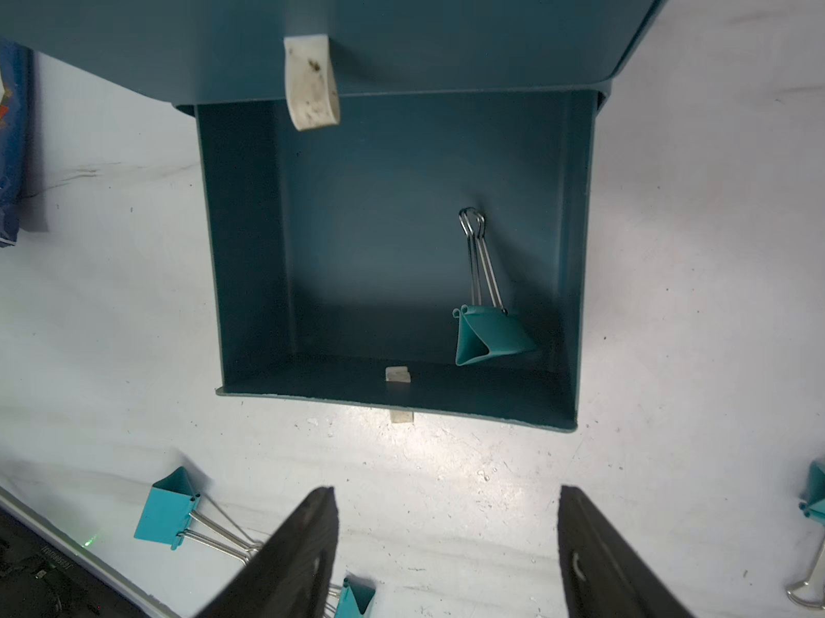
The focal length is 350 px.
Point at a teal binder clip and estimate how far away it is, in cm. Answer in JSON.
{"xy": [492, 331], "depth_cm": 18.9}
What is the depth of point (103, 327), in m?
0.276
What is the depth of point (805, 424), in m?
0.191
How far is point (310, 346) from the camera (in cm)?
24.0
